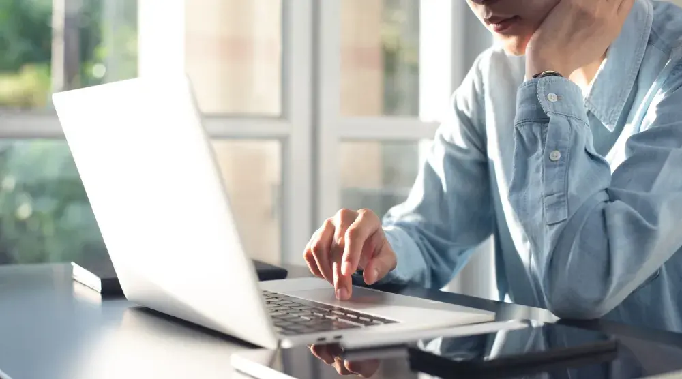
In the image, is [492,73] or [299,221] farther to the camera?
[299,221]

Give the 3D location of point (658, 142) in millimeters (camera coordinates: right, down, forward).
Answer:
(406, -60, 1054)

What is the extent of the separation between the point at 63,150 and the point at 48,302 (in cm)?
104

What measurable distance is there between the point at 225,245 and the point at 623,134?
0.77m

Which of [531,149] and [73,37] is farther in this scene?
[73,37]

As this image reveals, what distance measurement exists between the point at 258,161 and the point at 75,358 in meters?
1.55

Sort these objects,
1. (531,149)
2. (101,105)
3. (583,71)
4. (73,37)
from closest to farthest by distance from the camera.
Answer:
(101,105), (531,149), (583,71), (73,37)

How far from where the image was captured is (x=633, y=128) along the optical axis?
1185 millimetres

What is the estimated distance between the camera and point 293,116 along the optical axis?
7.30 ft

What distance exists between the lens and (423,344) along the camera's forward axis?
69 cm

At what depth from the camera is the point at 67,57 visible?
203cm

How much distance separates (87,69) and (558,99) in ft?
4.49

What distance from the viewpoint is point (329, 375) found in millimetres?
633

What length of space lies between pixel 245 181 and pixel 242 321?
1556 mm

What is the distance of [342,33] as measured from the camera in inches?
91.8

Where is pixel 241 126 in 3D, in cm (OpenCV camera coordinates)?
(-27, -17, 219)

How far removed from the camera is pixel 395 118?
243 centimetres

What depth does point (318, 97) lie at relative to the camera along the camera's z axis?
224cm

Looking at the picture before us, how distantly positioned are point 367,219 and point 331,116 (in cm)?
119

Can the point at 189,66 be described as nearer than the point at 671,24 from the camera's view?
No

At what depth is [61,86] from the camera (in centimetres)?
201

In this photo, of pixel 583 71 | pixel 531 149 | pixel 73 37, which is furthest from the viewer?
pixel 73 37

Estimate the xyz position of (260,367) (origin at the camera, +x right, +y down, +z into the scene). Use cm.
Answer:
(-6, 14, 64)
